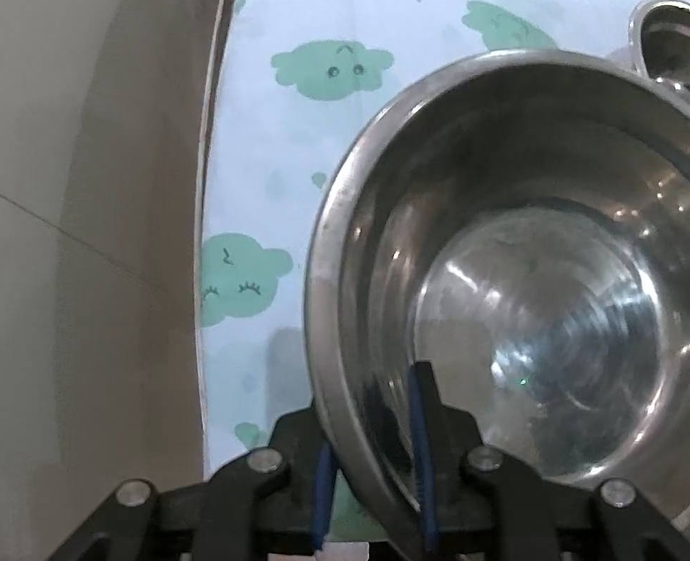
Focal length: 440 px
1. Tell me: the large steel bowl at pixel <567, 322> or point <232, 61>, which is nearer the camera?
Of the large steel bowl at pixel <567, 322> and point <232, 61>, nearest the camera position is the large steel bowl at pixel <567, 322>.
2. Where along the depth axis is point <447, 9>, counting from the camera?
The camera's distance to point <447, 9> comes out to 0.235 metres.
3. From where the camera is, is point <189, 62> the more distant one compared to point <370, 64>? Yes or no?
Yes
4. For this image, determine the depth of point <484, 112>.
Point <484, 112> appears at a camera distance of 0.127 metres.
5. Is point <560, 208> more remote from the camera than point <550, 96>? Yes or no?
Yes
